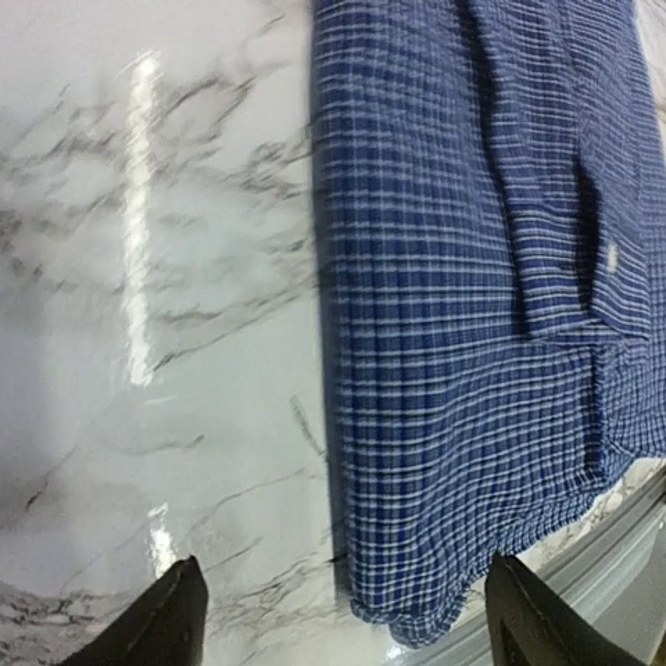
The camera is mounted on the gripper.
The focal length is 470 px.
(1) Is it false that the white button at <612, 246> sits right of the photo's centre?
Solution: No.
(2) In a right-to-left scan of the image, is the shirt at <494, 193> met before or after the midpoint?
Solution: Before.
